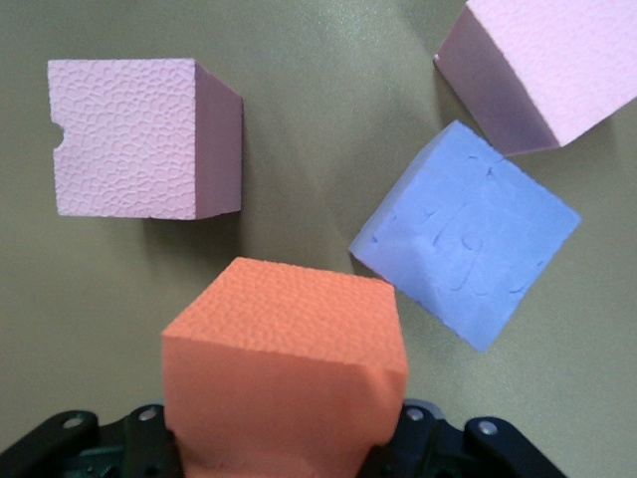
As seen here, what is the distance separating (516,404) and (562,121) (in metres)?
0.153

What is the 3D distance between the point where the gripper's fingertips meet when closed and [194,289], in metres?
0.089

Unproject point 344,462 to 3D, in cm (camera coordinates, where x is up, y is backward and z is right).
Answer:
(-5.8, -10.1, 0.6)

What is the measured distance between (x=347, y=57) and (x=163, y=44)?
0.321 ft

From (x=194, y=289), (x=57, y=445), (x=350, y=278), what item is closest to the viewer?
(x=57, y=445)

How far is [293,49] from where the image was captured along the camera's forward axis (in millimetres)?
196

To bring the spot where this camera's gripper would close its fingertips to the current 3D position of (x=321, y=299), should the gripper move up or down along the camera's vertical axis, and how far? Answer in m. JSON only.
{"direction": "up", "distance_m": 0.045}

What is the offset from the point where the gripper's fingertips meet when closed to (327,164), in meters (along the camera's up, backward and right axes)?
(0.103, -0.037, 0.014)

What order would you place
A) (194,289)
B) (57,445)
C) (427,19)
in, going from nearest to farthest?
1. (57,445)
2. (427,19)
3. (194,289)

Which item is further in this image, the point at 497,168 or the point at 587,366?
the point at 587,366

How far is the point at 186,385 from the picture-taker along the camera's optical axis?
3.75 inches

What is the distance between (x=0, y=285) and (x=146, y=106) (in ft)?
0.566

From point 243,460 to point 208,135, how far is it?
0.118 meters

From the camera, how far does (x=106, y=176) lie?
0.491 ft

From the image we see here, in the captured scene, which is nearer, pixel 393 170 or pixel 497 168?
pixel 497 168

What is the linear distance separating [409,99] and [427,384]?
15.2cm

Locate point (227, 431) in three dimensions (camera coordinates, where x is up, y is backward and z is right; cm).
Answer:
(-4.9, -9.9, -2.4)

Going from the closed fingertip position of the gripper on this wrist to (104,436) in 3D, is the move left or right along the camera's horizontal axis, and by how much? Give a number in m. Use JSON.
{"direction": "left", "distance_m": 0.049}

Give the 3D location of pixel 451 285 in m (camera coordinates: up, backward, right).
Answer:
(-0.015, -0.141, 0.047)

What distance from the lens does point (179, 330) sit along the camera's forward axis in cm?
9.4

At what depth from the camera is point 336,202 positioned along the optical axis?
0.204 m

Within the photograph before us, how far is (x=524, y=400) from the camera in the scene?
0.680 ft

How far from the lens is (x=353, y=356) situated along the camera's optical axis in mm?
93

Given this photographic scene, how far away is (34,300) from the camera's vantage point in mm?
230

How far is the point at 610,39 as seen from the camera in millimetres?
124

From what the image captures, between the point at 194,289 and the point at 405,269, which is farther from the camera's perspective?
the point at 194,289

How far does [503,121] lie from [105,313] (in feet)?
0.765
